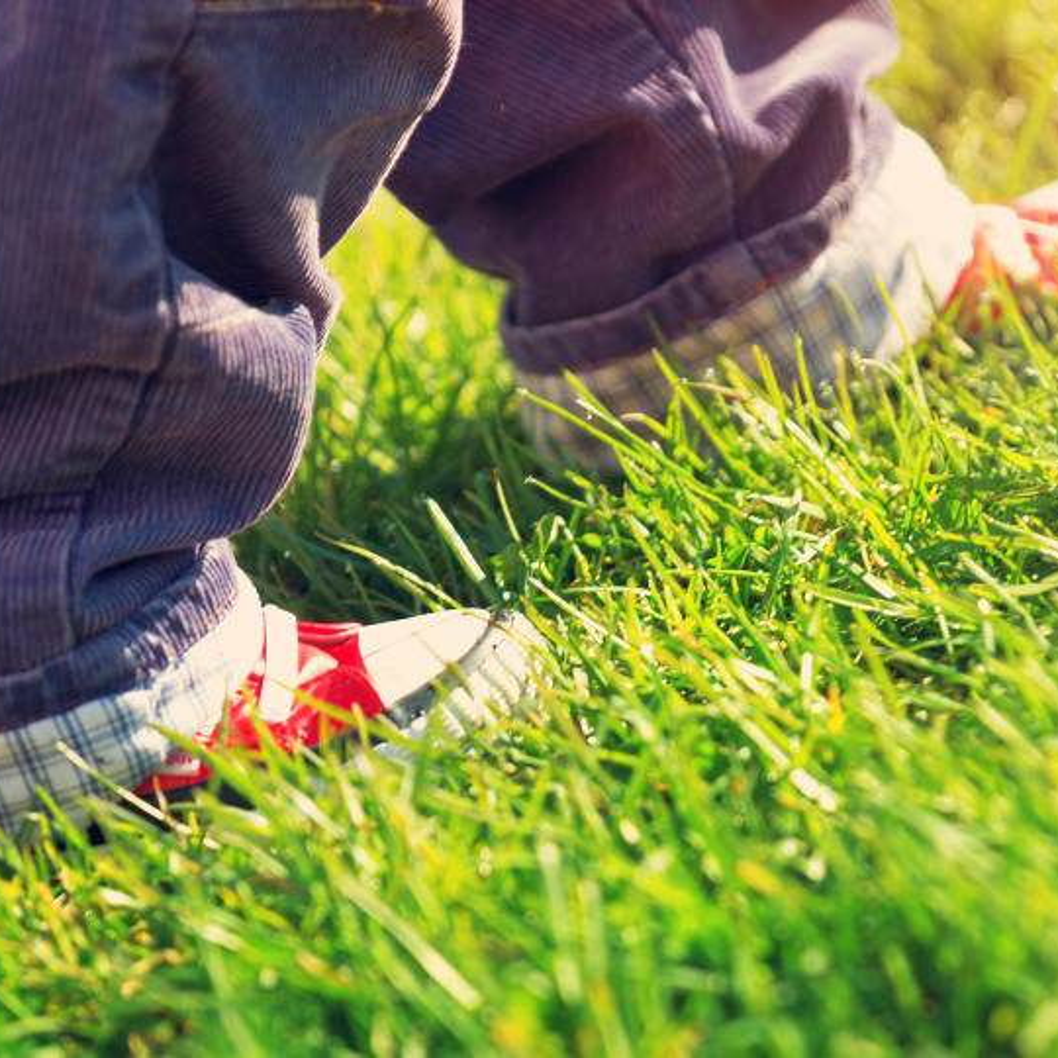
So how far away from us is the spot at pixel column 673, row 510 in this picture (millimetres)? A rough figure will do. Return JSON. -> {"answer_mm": 599}
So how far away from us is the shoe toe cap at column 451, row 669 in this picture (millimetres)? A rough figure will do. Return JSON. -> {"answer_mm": 520}
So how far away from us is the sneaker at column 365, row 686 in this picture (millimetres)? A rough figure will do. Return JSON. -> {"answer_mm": 557}
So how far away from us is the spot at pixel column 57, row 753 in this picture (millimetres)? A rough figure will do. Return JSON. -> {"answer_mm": 522}
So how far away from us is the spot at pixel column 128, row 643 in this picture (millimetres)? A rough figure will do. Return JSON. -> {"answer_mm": 531}
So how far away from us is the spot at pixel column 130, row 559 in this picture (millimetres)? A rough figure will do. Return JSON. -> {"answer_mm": 536}
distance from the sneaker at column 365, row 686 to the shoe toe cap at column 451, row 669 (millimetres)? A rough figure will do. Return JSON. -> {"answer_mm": 45}
